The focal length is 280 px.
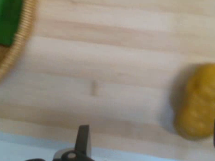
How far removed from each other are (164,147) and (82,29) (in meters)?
0.18

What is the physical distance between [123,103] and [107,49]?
73 mm

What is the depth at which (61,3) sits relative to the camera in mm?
351

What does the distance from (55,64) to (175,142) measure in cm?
18.5

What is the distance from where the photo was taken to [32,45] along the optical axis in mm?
363

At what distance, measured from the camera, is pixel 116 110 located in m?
0.36

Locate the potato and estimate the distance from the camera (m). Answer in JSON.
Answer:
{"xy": [206, 100], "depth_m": 0.298}

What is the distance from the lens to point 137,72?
0.35 metres

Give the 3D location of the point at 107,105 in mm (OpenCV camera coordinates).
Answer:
(0, 33, 364)

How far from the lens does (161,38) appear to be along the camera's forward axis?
1.131 feet

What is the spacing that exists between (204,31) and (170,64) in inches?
2.14

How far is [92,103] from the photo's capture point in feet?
1.20

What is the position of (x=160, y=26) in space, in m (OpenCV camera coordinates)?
(0.064, -0.065, 0.343)

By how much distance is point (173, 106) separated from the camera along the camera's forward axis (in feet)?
1.16

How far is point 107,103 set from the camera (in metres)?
0.36
